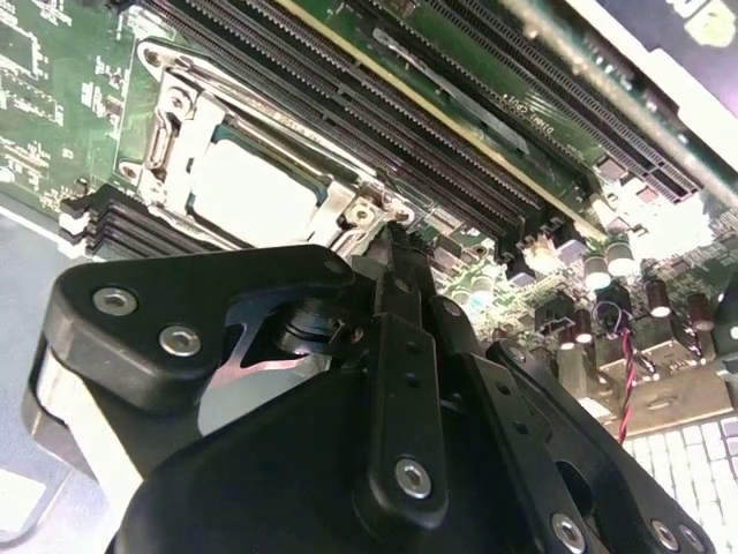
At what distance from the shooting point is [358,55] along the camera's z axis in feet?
0.31

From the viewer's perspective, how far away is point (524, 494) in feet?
0.22

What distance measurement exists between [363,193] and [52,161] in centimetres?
13.3

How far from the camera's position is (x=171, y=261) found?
87 millimetres

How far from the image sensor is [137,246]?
0.21m

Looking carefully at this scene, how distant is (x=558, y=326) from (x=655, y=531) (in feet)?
0.34

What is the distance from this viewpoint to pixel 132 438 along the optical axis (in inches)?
2.54

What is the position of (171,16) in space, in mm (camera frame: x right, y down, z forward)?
(-55, -73, 127)

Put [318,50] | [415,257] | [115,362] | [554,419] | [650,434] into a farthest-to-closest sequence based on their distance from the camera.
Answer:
[650,434] > [415,257] > [318,50] > [554,419] > [115,362]

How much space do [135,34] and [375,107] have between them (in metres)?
0.08

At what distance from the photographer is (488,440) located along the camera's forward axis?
7.9 centimetres

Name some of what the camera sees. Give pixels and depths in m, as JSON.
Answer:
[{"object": "cover", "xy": [336, 191], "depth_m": 0.156}]

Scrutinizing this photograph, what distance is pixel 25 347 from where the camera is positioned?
0.19 metres

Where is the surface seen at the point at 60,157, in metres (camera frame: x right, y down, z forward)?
(-0.125, -0.048, 0.184)

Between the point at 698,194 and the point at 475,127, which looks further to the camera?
the point at 698,194

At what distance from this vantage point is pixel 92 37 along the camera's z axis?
0.14m

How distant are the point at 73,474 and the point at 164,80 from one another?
6.00 inches

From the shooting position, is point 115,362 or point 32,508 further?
point 32,508
